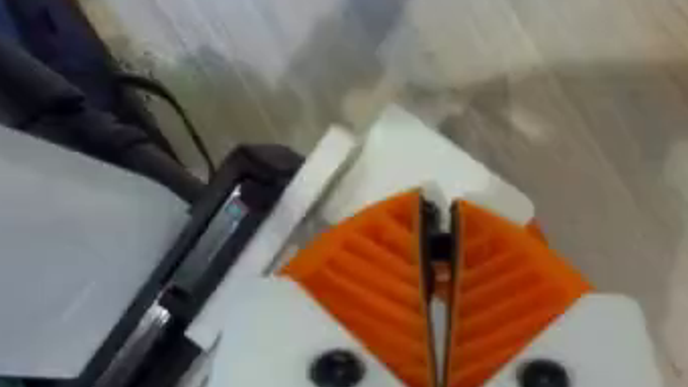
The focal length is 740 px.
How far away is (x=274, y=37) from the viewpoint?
39.6 centimetres

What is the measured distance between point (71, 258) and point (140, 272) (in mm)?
21

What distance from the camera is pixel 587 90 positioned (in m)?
0.356

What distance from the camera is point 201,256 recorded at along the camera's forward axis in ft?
0.679

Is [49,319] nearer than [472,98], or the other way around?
[49,319]

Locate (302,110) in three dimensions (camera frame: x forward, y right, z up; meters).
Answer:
(0.398, -0.021, 0.045)

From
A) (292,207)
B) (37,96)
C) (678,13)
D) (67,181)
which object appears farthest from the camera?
(678,13)

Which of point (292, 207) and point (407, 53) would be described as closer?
point (292, 207)

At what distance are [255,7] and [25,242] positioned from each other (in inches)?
9.59

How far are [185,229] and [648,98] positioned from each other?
0.804ft

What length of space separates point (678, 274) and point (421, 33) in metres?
0.179

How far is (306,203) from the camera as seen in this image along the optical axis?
0.671 feet

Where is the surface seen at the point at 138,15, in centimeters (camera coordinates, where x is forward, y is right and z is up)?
(41.6, -11.1, 9.8)

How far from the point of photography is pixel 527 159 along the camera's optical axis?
370mm

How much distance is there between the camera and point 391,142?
0.211m

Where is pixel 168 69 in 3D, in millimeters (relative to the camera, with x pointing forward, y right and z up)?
(416, -95, 68)

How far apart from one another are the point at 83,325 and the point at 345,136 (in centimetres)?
8.4

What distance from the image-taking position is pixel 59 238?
0.186 m

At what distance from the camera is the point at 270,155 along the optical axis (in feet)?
0.707

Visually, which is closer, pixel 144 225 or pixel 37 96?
pixel 144 225

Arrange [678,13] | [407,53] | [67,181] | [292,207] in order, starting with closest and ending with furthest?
[67,181] < [292,207] < [678,13] < [407,53]

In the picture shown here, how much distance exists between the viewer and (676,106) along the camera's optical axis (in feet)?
1.135

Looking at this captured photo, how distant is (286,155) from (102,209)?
5.5cm
